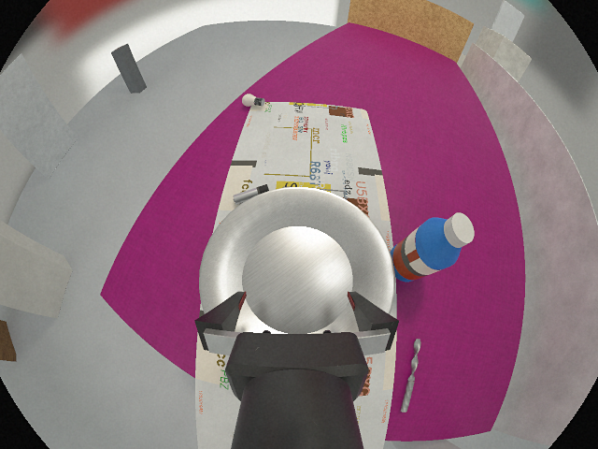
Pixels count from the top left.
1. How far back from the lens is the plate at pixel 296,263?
approximately 0.249 m
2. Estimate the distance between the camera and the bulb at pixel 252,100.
approximately 0.362 m
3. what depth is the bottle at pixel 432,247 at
approximately 0.170 m
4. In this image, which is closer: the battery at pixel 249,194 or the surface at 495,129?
the battery at pixel 249,194
